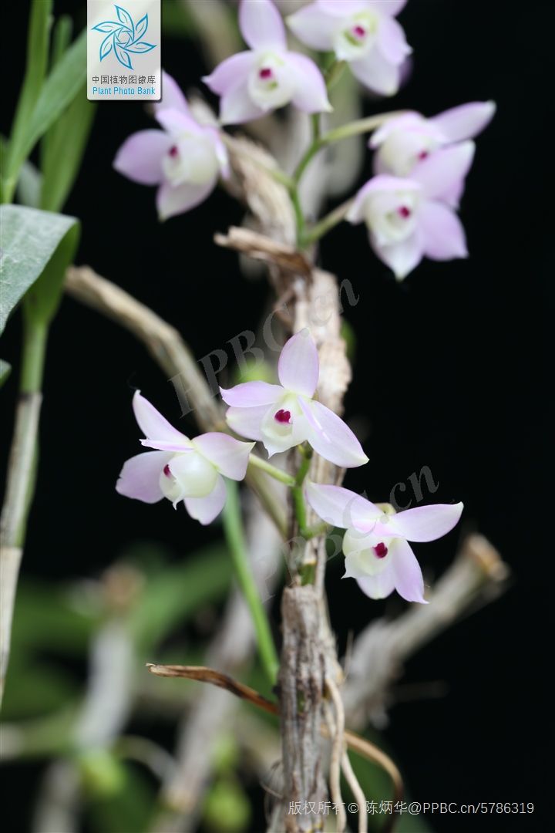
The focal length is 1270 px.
**Question:** Is the orchid flower at pixel (382, 539) more than 100 mm from where the picture was taken?
**Answer:** yes

**Question:** the point at (302, 566) further than 570 mm from cam
**Answer:** no

**Question:** What's the as-the-crow-flies distance from the flower petal at pixel (426, 521) to the orchid flower at pixel (382, 539)? Report lengths in mm.
**Answer:** 9

**Question:** The dried brown stem at pixel (274, 709) is how far from the camera? Report lengths in mm.
**Answer:** 266

**Question:** What distance separates the point at (267, 395) from the camera? Report lengths in mm.
**Answer:** 240

**Question:** What's the depth to the flower petal at pixel (426, 521)? Report lengths in mm.
**Answer:** 237

**Question:** If you stretched a string from the point at (302, 566) straight to the dried brown stem at pixel (274, 709), how long would it be? Report lengths in mm.
**Answer:** 33

